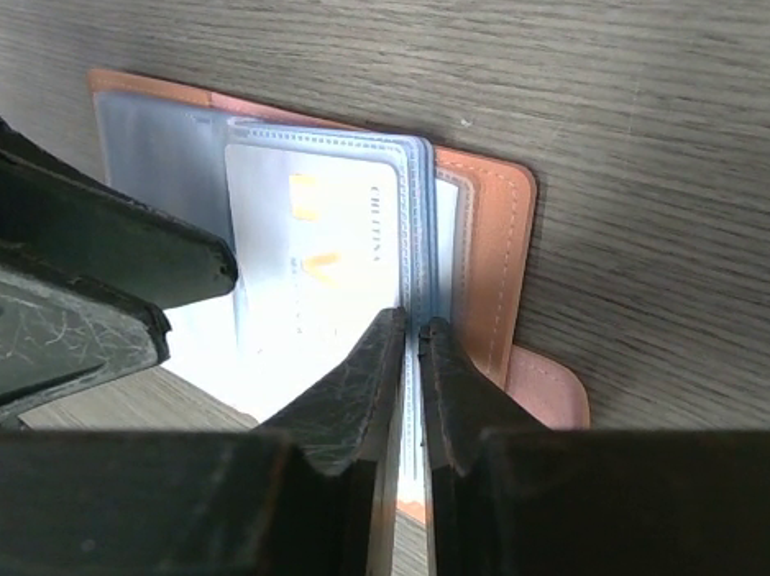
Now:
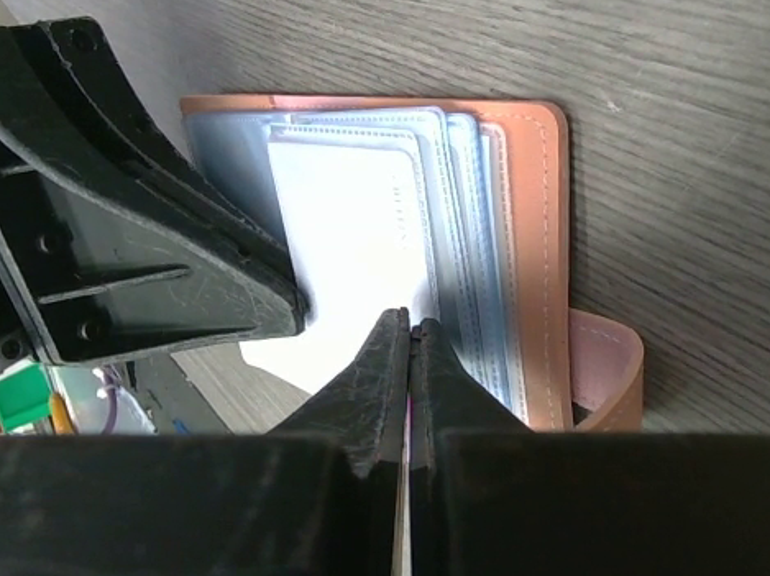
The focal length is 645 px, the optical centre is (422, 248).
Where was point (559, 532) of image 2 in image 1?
on the gripper
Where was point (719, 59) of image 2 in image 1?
[537, 77]
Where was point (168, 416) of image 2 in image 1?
hidden
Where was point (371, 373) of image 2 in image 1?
on the gripper
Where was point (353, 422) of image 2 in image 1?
on the gripper
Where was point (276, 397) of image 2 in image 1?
hidden
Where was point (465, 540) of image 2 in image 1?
on the gripper
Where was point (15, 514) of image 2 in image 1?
on the gripper
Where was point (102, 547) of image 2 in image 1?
on the gripper
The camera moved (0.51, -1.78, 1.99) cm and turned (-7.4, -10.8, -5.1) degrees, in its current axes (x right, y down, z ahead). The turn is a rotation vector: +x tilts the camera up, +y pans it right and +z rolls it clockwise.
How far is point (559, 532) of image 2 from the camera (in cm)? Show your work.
In image 1: it moves with the camera, so can't triangulate
Estimated depth ≈ 3.1 cm
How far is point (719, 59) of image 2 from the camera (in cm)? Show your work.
In image 1: (537, 77)
Lens distortion: small
Corrected for the turn = (537, 77) rotated by (7.4, 10.8, 5.1) degrees = (698, -11)
Disparity in y = -11 − 59 = -70 px
Pixels from centre = -11 − 248 = -259 px
Depth = (focal length × move down − pixels from centre × move ahead) ÷ disparity = (645 × (-1.78) − (-259) × 1.99) ÷ (-70) = (-1148.1 − (-515.41)) ÷ (-70) = -632.69 ÷ (-70) = 9.0 cm
